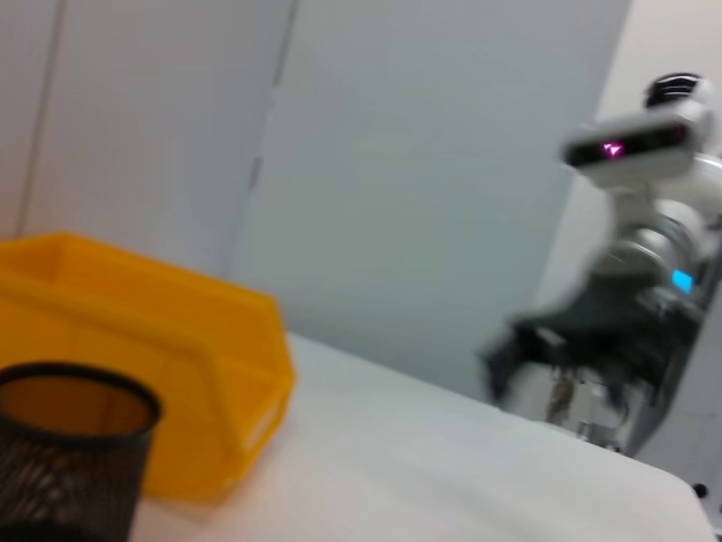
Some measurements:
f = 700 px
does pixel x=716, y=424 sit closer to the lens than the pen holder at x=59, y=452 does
No
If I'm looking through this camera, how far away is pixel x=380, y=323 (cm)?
It's roughly 94.0 cm from the lens.
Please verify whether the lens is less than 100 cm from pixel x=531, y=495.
Yes
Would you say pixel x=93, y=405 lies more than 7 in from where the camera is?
Yes
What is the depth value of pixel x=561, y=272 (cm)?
243.9 cm.
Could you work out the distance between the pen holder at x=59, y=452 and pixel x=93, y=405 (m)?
Looks like 0.075 m.
